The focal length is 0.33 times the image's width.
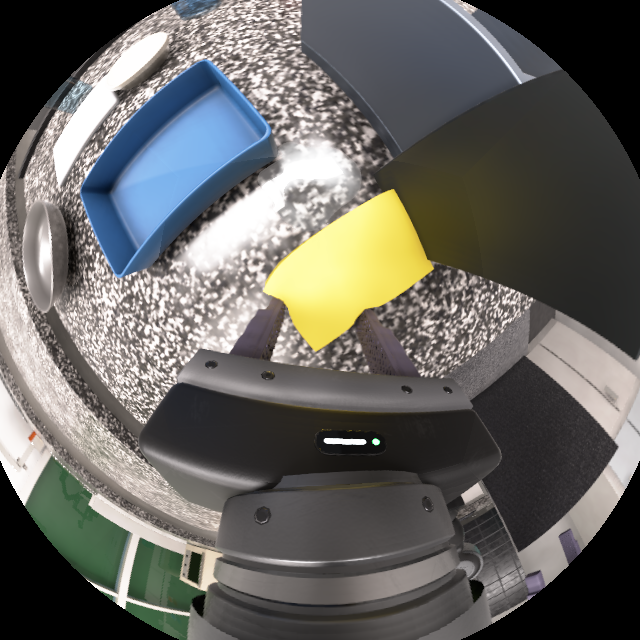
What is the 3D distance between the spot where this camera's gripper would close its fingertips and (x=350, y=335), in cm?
4.9

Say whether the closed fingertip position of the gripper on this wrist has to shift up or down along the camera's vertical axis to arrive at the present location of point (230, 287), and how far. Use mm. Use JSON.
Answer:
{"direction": "up", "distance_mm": 26}

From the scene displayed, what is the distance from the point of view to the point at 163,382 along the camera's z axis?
230 mm

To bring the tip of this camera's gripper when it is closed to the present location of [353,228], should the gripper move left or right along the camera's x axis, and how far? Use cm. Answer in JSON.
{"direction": "right", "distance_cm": 2.3}

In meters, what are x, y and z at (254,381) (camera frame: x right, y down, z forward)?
(-0.021, 0.020, 0.063)

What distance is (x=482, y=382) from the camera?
665 mm

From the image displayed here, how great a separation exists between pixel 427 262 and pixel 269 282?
13.7 centimetres

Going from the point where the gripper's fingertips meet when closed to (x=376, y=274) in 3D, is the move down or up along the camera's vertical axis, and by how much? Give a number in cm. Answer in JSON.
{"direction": "up", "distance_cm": 3.2}

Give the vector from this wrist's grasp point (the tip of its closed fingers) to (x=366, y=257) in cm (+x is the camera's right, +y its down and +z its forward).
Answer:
(3.4, -4.4, -2.8)

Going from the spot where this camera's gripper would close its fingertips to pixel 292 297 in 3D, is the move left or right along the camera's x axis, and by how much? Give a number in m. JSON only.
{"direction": "left", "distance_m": 0.024}

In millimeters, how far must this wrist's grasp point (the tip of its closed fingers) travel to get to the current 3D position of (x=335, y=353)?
59

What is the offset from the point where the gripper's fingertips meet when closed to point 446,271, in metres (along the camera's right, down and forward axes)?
(0.136, -0.048, 0.011)

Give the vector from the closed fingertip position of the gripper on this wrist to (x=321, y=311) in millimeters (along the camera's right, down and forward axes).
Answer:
(-1, -2, -12)

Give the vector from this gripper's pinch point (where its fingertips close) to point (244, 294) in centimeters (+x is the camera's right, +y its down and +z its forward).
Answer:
(-7.5, -2.0, 0.7)

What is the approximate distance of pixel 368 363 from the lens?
0.467 ft

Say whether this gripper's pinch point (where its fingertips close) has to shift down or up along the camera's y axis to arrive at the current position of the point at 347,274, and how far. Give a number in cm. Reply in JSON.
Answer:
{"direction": "up", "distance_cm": 3.1}

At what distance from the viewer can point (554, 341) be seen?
3.483ft

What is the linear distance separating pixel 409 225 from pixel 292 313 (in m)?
0.12

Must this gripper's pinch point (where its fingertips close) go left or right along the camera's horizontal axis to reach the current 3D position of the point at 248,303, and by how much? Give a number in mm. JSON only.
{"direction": "left", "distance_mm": 72}

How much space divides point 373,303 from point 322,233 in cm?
7.1
